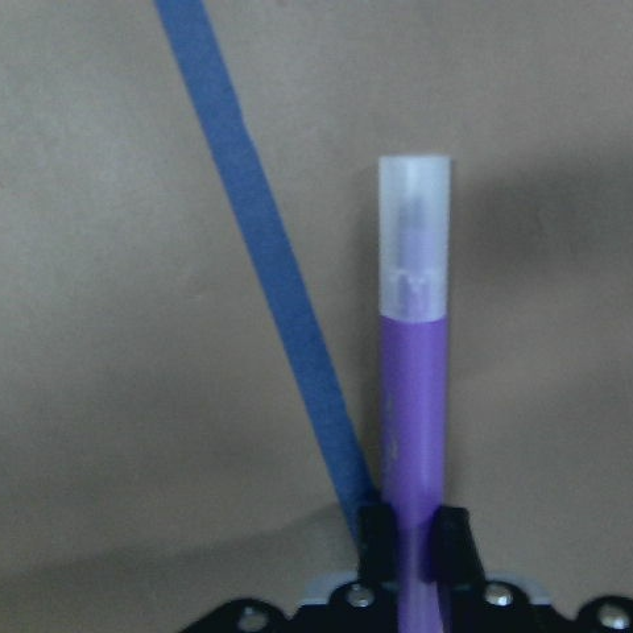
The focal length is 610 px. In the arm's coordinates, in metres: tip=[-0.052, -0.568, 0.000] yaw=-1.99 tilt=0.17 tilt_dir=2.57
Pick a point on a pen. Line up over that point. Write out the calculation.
Pen: pixel (413, 181)
Going straight down, the gripper lands at: (418, 538)
Offset right in the picture ≈ -0.002 m
Offset up in the picture ≈ 0.092 m
Picture right, in the arm's axes = (cos(yaw), sin(yaw)) = (cos(-1.99), sin(-1.99)) = (-0.407, -0.913)
Picture up, in the arm's axes = (-sin(yaw), cos(yaw)) = (0.913, -0.407)
Move = offset right × picture right + offset up × picture up = -0.002 × (-0.407, -0.913) + 0.092 × (0.913, -0.407) = (0.085, -0.036) m
New position = tip + move = (-0.052, -0.568) + (0.085, -0.036) = (0.033, -0.604) m
Length of the move = √(0.085² + (-0.036)²) = 0.092 m
Already lined up (within 0.02 m)? 0.092 ≥ 0.02, so no
